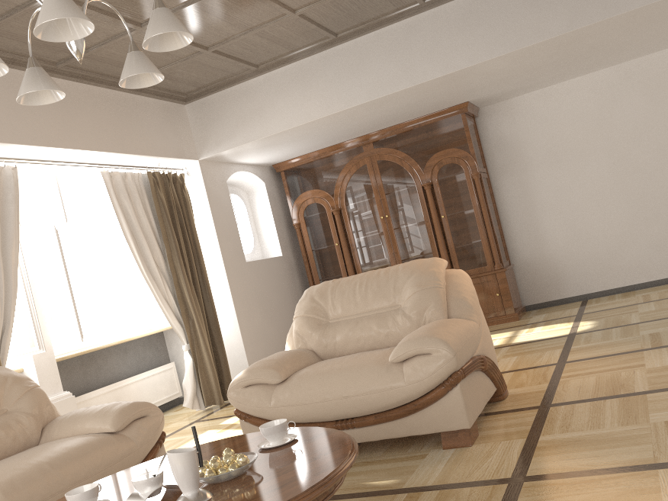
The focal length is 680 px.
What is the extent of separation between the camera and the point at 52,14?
188 centimetres

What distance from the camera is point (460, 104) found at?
273 inches

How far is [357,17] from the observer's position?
18.1ft

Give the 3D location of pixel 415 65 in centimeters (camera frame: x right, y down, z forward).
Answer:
(69, -155, 569)

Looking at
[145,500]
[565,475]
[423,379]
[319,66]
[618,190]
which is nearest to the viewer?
[145,500]

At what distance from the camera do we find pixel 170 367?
22.0 feet

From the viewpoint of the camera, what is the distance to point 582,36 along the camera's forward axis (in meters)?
5.42

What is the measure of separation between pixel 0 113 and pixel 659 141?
5.95 meters

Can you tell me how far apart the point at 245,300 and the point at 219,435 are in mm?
2092

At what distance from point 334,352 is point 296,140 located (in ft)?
11.0

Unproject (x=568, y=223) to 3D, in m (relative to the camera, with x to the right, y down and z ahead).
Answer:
(2.51, -0.29, 7.19)

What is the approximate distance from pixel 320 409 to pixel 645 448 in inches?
59.7

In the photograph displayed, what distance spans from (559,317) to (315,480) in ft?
16.4

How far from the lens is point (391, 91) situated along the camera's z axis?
5788 millimetres

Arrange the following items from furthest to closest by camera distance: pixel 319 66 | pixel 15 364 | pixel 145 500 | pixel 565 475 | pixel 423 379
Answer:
1. pixel 319 66
2. pixel 15 364
3. pixel 423 379
4. pixel 565 475
5. pixel 145 500

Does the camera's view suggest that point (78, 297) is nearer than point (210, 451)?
No

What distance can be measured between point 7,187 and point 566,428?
155 inches

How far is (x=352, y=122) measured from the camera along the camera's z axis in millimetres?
6580

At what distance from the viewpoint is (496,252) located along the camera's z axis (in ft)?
22.8

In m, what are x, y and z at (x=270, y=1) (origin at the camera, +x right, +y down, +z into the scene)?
(-0.44, -1.74, 4.76)

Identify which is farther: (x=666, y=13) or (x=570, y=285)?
(x=570, y=285)

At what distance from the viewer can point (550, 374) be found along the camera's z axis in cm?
418

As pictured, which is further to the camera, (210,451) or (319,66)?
(319,66)
